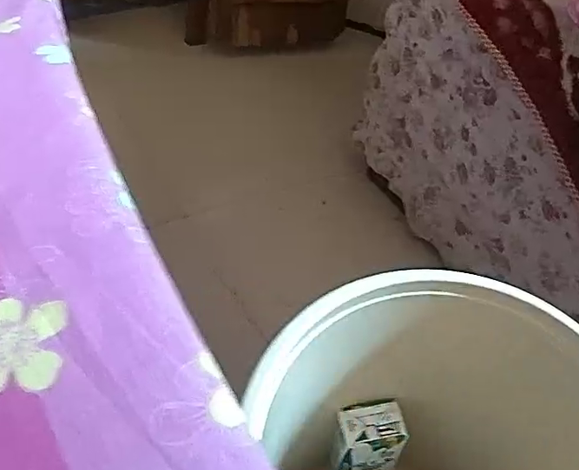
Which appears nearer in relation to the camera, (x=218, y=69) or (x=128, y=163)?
(x=128, y=163)

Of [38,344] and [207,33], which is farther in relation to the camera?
[207,33]

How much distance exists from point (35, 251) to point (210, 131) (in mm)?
896

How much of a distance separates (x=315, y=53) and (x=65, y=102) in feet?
3.987

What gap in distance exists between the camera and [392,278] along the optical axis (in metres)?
0.313

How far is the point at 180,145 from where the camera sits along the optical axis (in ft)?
3.322

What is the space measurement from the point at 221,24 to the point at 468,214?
0.847 meters

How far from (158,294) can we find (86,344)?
0.104 feet

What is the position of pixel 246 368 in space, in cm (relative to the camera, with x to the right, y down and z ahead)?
(-5.8, 17.0, 67.7)

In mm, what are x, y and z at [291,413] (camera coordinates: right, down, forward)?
(0, 108, 315)

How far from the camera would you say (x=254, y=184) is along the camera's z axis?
95.1 cm

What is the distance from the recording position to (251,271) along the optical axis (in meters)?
0.798

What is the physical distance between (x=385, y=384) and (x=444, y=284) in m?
0.104

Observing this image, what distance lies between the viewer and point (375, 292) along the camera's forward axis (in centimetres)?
30.9

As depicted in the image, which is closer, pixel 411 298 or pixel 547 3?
pixel 411 298

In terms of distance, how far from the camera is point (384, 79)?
870 mm

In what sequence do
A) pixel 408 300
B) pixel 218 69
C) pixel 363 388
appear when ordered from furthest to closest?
pixel 218 69 > pixel 363 388 > pixel 408 300

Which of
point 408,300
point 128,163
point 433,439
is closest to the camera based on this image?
point 408,300

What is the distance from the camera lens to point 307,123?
1115mm

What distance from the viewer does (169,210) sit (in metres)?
0.873

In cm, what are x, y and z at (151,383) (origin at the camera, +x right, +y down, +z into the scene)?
(-4.3, 4.3, 15.6)

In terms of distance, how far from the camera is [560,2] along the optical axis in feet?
1.719

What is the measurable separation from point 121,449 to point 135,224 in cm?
9.6
